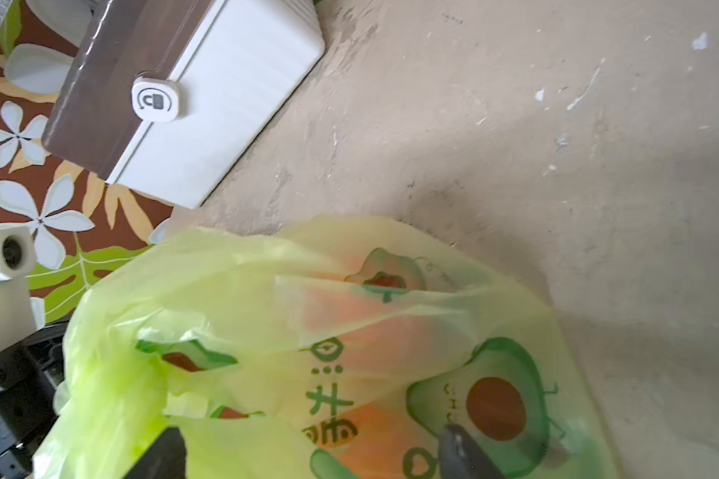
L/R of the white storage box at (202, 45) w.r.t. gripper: Left.
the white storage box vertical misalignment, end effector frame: 1.7 inches up.
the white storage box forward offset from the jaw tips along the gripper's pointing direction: 15.9 inches.
